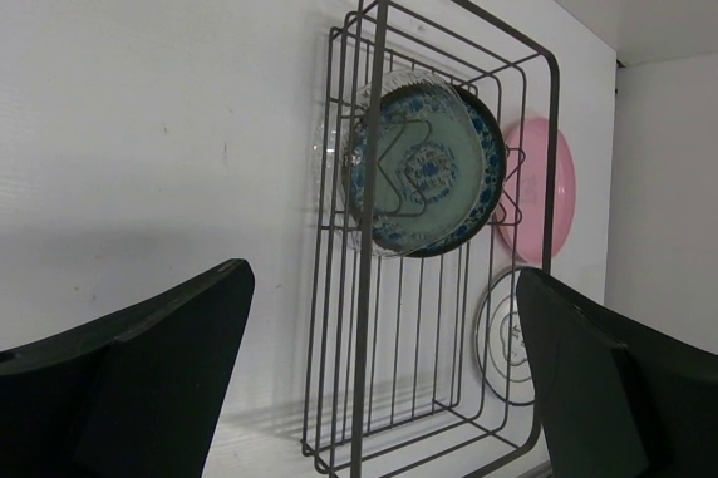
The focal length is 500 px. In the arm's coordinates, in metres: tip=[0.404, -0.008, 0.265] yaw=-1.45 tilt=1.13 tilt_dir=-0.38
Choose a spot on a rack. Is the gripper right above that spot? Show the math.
Rack: at (399, 408)
Where the gripper would land: (123, 250)
Error right in the image ≈ 0.268 m
Error up in the image ≈ -0.169 m
Image right, in the arm's axes = (cos(yaw), sin(yaw)) = (cos(-1.45), sin(-1.45)) = (0.121, -0.993)
Image up, in the arm's axes = (-sin(yaw), cos(yaw)) = (0.993, 0.121)
Move = error right * image right + error up * image up = 0.268 * (0.121, -0.993) + (-0.169) * (0.993, 0.121) = (-0.135, -0.287) m
Goal = tip + move = (0.404, -0.008) + (-0.135, -0.287) = (0.269, -0.295) m
Distance to move = sqrt((-0.135)^2 + (-0.287)^2) = 0.317 m
Lined up (within 0.02 m)? 0.317 >= 0.02, so no
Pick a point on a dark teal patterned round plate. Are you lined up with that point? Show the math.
Dark teal patterned round plate: at (492, 142)
Where the gripper would land: (123, 250)
Error right in the image ≈ 0.231 m
Error up in the image ≈ 0.088 m
Image right, in the arm's axes = (cos(yaw), sin(yaw)) = (cos(-1.45), sin(-1.45)) = (0.121, -0.993)
Image up, in the arm's axes = (-sin(yaw), cos(yaw)) = (0.993, 0.121)
Move = error right * image right + error up * image up = 0.231 * (0.121, -0.993) + 0.088 * (0.993, 0.121) = (0.115, -0.219) m
Goal = tip + move = (0.404, -0.008) + (0.115, -0.219) = (0.519, -0.227) m
Distance to move = sqrt(0.115^2 + (-0.219)^2) = 0.247 m
Lined up (within 0.02 m)? 0.247 >= 0.02, so no
